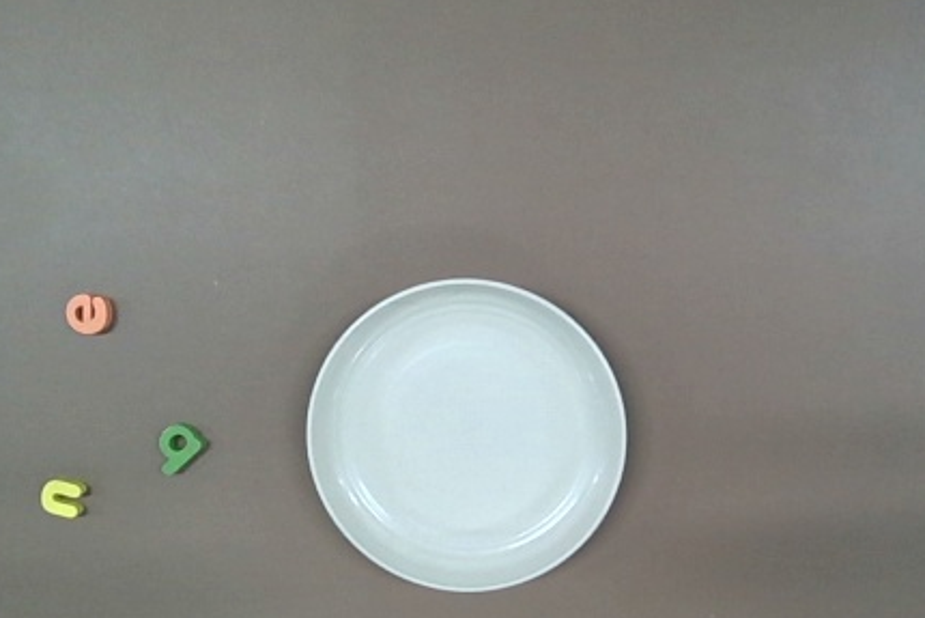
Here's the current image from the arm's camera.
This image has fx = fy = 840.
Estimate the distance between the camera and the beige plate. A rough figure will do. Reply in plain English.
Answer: 21 in, roughly.
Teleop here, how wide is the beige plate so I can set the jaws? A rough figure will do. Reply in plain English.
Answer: Maybe 8 in.
